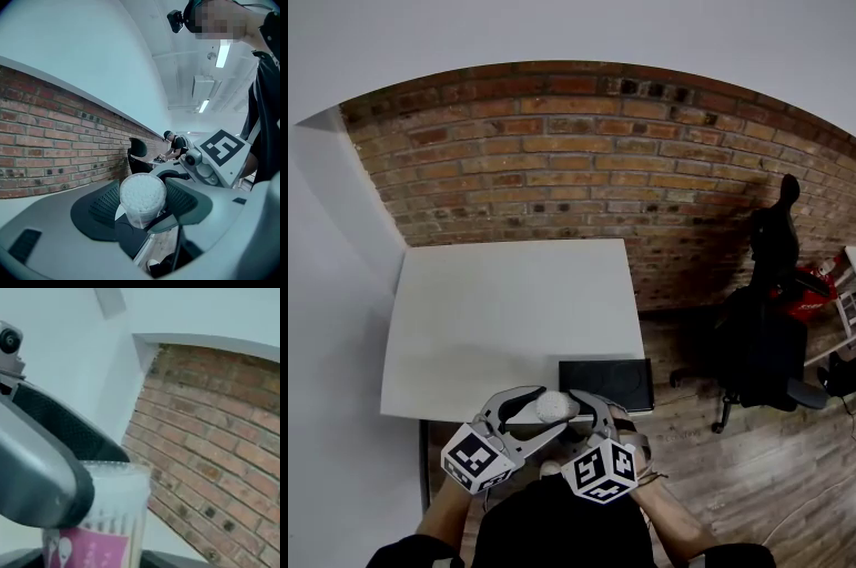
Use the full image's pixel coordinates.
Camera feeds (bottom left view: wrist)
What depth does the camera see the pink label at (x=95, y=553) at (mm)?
55 mm
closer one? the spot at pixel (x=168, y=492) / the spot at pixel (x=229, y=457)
the spot at pixel (x=229, y=457)
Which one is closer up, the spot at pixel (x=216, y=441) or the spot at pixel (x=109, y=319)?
the spot at pixel (x=216, y=441)
